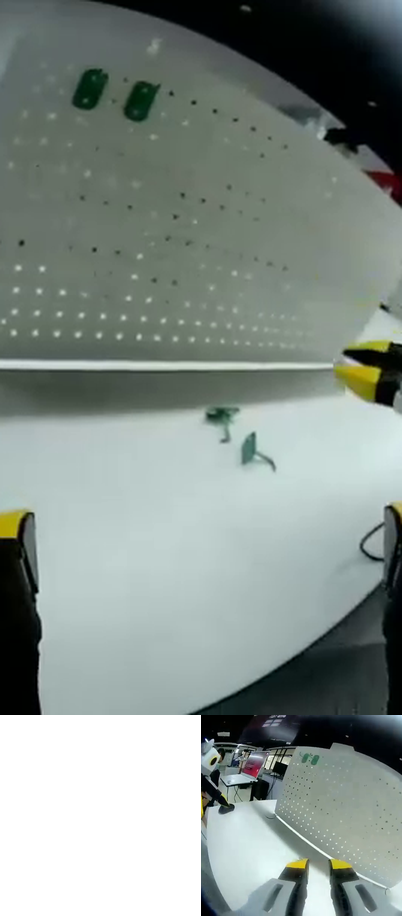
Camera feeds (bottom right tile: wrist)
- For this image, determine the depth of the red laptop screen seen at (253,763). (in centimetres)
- The camera is 57.7 cm from the red laptop screen seen at (253,763).
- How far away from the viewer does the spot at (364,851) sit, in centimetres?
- Close to 21.8 cm.
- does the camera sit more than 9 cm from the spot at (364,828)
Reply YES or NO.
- YES.
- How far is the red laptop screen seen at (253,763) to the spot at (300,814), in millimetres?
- approx 642 mm
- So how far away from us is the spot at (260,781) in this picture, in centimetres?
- Its depth is about 227.8 cm.
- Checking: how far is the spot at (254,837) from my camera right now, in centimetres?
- 29.0 cm, roughly.
